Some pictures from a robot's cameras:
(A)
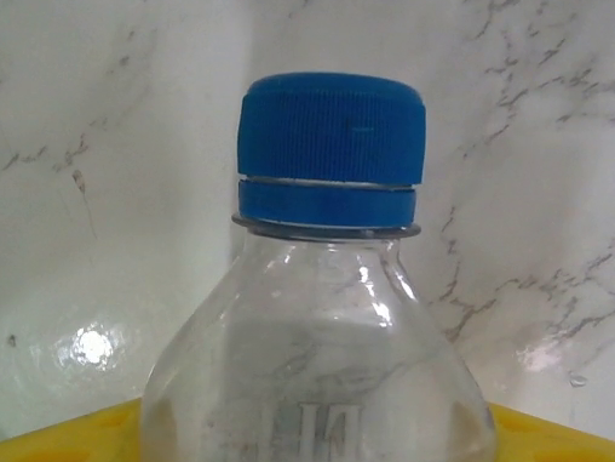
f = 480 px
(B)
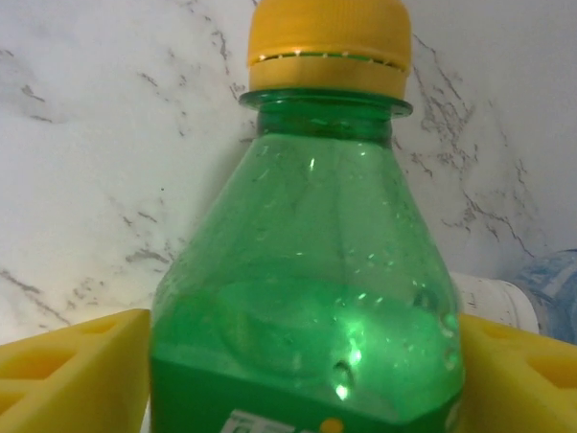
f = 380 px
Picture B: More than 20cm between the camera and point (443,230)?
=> Nope.
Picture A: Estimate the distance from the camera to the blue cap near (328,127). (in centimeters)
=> Around 7.2cm.
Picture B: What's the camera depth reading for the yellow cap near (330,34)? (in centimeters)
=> It's 7.6cm away.
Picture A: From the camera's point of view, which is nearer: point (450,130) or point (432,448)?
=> Point (432,448) is closest.
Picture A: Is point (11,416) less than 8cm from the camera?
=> Nope.
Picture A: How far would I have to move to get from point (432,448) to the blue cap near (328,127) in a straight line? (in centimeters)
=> It's about 4.8cm.
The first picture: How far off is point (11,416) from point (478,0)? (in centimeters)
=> About 15.0cm.
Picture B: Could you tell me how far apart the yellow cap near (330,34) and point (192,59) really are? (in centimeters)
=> Estimated: 3.5cm.
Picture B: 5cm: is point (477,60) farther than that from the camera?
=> Yep.
